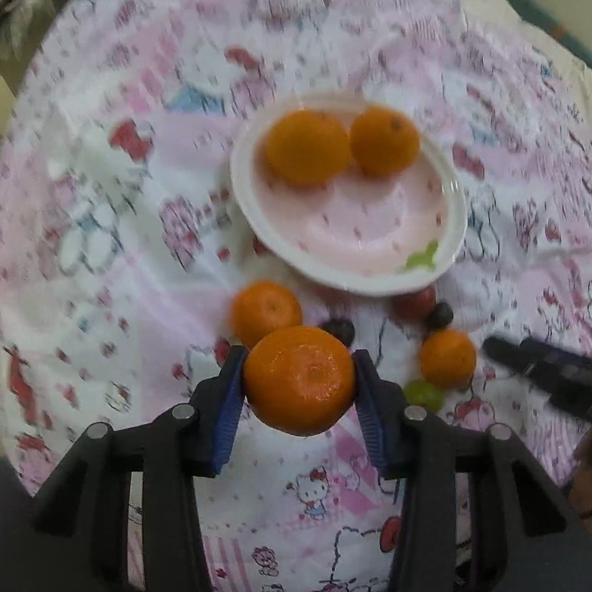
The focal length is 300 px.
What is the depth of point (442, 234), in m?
0.22
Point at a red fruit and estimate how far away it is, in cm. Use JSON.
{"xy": [415, 305], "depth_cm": 20.1}
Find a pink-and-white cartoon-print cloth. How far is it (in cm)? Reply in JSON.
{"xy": [123, 247], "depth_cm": 17.6}
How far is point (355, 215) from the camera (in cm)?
23.4
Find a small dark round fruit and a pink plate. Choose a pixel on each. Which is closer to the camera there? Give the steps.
Small dark round fruit: at (343, 329), depth ≈ 19.0 cm
Pink plate: at (350, 233), depth ≈ 22.8 cm
Depths: 19.0 < 22.8
Closer: small dark round fruit
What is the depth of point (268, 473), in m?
0.15
